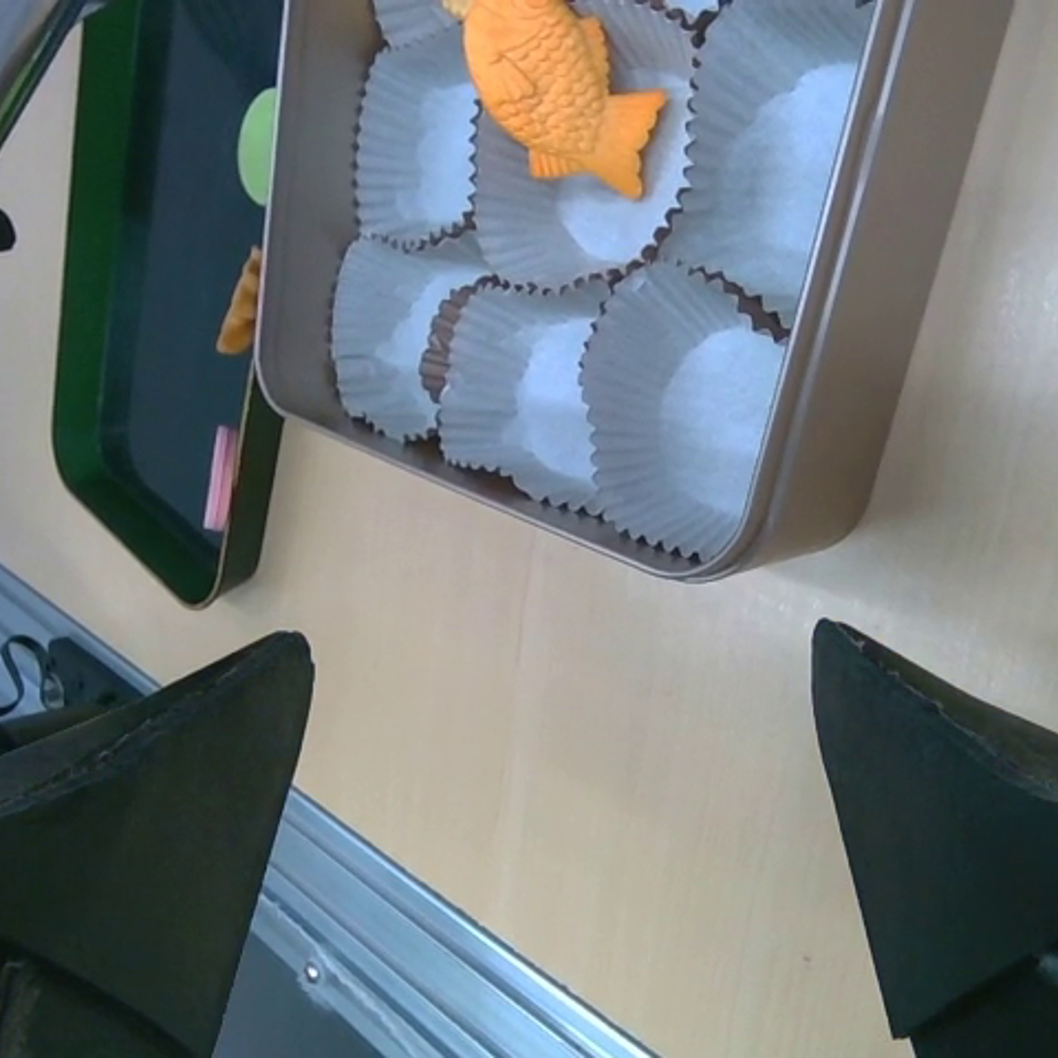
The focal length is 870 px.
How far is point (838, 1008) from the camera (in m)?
0.236
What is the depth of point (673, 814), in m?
0.264
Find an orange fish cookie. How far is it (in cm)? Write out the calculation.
Pixel: (536, 60)
Edges: (470, 73), (660, 111)
Apparent span = sqrt((660 - 470)^2 + (111 - 73)^2) = 194 px
Real span: about 5.0 cm
Distance = focal length * real span / apparent span = 870 * 5.0 / 194 = 22.4 cm
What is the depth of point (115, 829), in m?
0.088
